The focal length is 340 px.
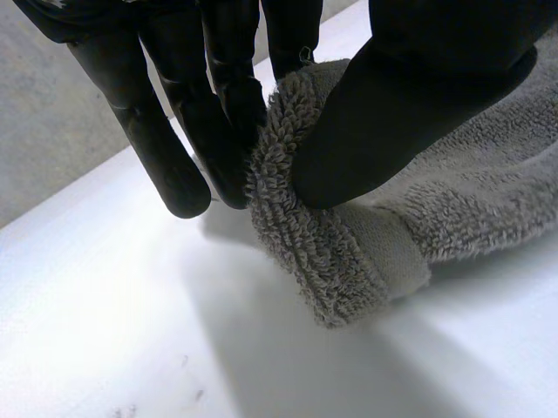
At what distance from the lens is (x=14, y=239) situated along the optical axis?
0.527 meters

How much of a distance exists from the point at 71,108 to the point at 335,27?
52.6 cm

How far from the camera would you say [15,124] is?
1.858 ft

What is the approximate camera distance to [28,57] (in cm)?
54.6

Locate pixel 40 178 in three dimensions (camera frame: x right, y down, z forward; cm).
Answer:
(-43.0, -6.1, 60.9)

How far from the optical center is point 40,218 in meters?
0.551

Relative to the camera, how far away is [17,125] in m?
0.568

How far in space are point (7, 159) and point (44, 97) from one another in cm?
12.4

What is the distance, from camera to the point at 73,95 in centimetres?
59.0

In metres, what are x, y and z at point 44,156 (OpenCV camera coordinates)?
(-0.417, -0.099, 0.600)

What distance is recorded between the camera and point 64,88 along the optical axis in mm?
581

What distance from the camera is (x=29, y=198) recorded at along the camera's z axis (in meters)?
0.611

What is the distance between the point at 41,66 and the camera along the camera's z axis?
1.829 feet

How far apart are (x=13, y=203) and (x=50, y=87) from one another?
21.6cm

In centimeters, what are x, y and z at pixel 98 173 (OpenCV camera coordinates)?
(-31.9, -6.7, 60.1)
